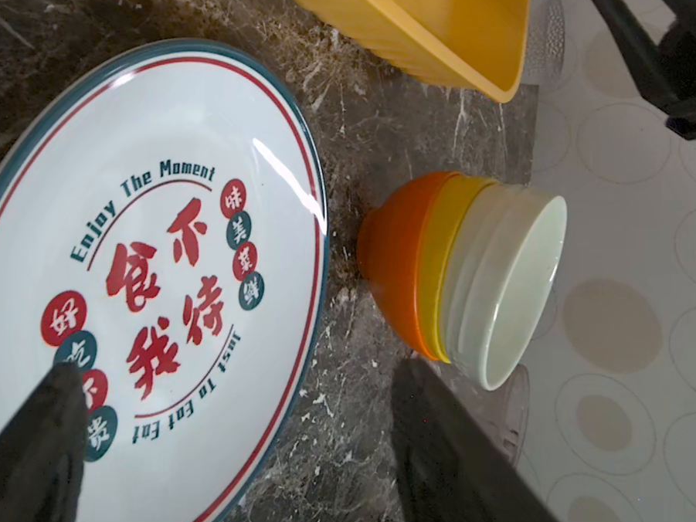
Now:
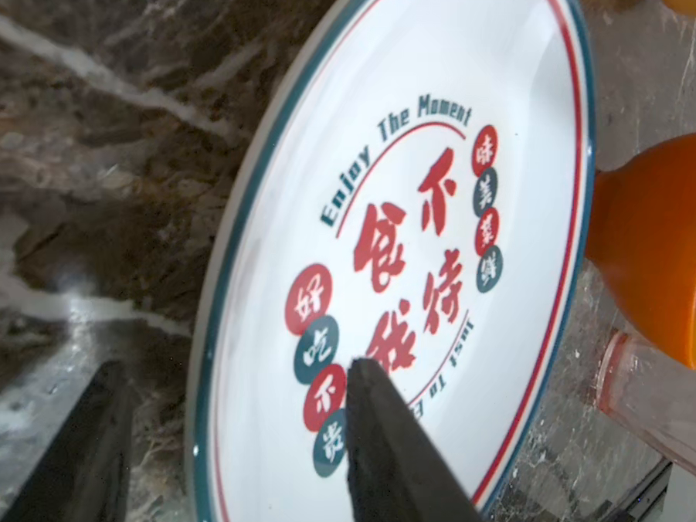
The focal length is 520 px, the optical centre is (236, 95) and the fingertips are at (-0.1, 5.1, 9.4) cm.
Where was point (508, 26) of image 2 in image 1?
[234, 110]
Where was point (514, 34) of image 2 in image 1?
[240, 116]
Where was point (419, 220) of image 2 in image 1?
[171, 254]
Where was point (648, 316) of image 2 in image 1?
[398, 320]
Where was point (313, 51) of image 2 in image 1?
[21, 143]
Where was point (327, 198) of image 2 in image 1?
[75, 241]
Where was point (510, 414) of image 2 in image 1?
[270, 410]
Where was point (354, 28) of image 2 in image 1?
[64, 125]
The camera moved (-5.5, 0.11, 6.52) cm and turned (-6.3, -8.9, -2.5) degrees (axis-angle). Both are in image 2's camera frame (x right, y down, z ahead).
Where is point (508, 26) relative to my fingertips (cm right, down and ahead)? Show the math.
Same point in image 1: (234, 110)
Lens distortion: small
With the camera's turn undone = (234, 110) rotated by (6.3, 8.9, 2.5) degrees = (316, 54)
Parallax in x = 316 - 508 = -192 px
Pixels from centre = 316 - 236 = 80 px
Depth = (focal length * move right - pixels from centre * move ahead) / parallax = (520 * (-5.5) - 80 * 6.52) / (-192) = (-2860 - 521.6) / (-192) = -3381.6 / (-192) = 17.6 cm
Right of the camera ~ 9.3 cm
Down from the camera ~ -2.2 cm
From the fingertips = (right, down, depth) - fingertips = (9.3, -2.2, 17.6) - (-0.1, 5.1, 9.4) = (9.4, -7.3, 8.2) cm
Between the fingers? no
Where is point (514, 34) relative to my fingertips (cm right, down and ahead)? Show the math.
Same point in image 1: (240, 116)
Lens distortion: small
With the camera's turn undone = (240, 116) rotated by (6.3, 8.9, 2.5) degrees = (322, 60)
Parallax in x = 322 - 514 = -192 px
Pixels from centre = 322 - 236 = 86 px
Depth = (focal length * move right - pixels from centre * move ahead) / parallax = (520 * (-5.5) - 86 * 6.52) / (-192) = (-2860 - 560.72) / (-192) = -3420.72 / (-192) = 17.8 cm
Right of the camera = (x - centre x) * depth / focal length = (514 - 236) * 17.8 / 520 = 9.5 cm
Down from the camera = (y - centre y) * depth / focal length = (34 - 95) * 17.8 / 520 = -2.1 cm
From the fingertips = (right, down, depth) - fingertips = (9.5, -2.1, 17.8) - (-0.1, 5.1, 9.4) = (9.6, -7.2, 8.4) cm
Between the fingers? no
